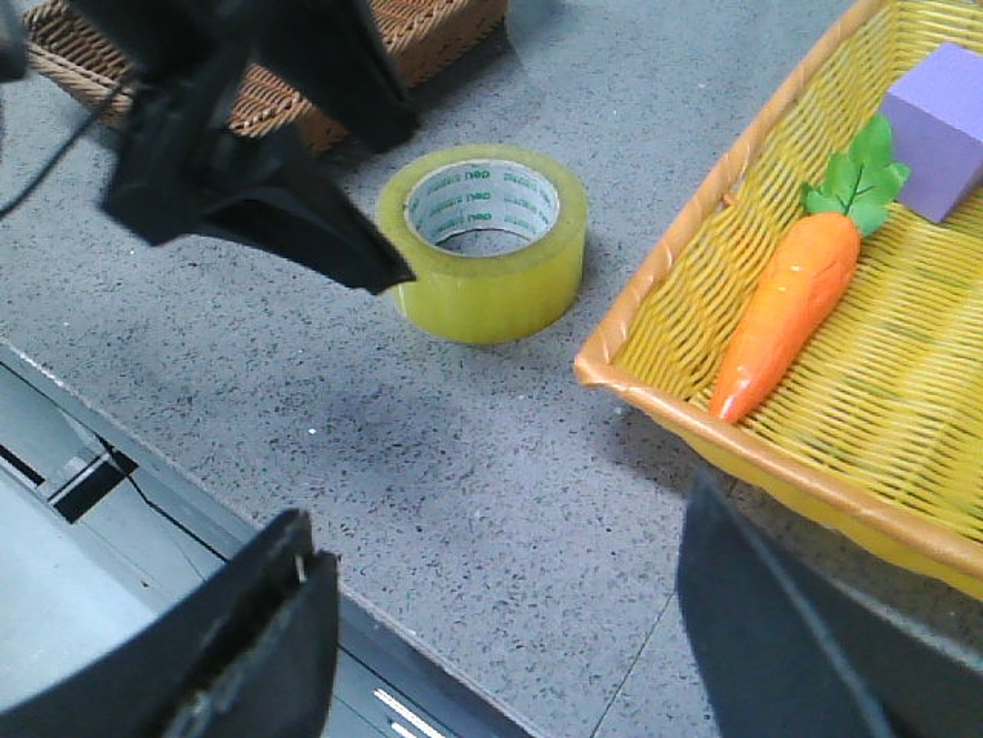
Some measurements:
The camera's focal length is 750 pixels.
Would a right-to-left scan of this photo reach the tape before the purple block at column 933, row 106?
No.

Suppose the wrist-camera picture is spun 180 degrees. Of the toy carrot or the purple block at column 933, row 106, which ends up closer to the image's bottom?
The purple block.

Suppose the picture were reflected as in a mirror. Where would the toy carrot sit relative to the gripper, left or right?
Left.

Suppose the camera faces due south. Is the tape on the east or west side of the toy carrot?
East.

